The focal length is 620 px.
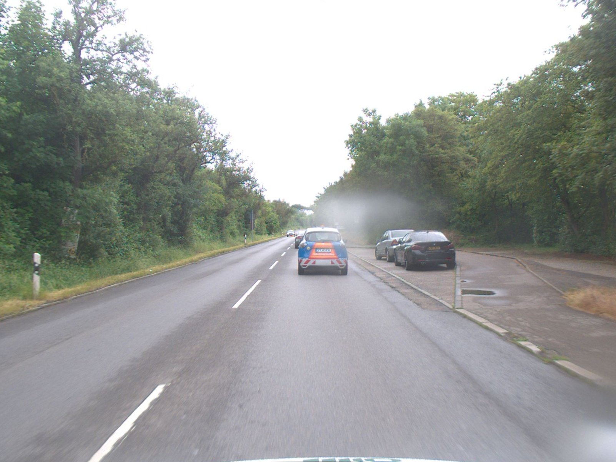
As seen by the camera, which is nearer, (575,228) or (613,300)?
(613,300)

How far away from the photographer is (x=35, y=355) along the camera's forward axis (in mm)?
8161

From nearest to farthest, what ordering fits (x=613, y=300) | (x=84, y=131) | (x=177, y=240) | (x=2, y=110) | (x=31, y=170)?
(x=613, y=300) < (x=2, y=110) < (x=84, y=131) < (x=31, y=170) < (x=177, y=240)

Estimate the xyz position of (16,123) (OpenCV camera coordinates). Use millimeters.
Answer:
(-10127, -3547, 21775)

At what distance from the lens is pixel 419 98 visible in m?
60.1

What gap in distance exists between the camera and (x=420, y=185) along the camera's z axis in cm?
5297

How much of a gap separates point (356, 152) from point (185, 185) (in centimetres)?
1730

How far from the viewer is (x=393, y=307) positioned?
12709 mm

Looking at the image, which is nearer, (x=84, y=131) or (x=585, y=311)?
(x=585, y=311)

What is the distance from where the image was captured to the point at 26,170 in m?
22.7

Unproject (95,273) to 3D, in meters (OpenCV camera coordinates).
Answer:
(-7.66, 1.46, 22.57)

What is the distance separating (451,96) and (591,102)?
183 ft

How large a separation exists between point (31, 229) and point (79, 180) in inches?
97.3

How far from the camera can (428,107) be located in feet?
195

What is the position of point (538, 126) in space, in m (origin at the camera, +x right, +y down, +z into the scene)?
(11.98, -5.18, 32.10)

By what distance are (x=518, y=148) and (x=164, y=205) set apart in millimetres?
20406

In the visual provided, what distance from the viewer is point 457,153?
51.8m

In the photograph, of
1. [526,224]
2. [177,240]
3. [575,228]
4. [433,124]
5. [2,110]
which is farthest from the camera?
[433,124]

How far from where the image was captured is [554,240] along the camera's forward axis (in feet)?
142

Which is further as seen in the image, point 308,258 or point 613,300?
point 308,258

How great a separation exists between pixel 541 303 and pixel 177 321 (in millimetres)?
7158

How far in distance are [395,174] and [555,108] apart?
19.9 m

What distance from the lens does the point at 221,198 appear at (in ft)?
195
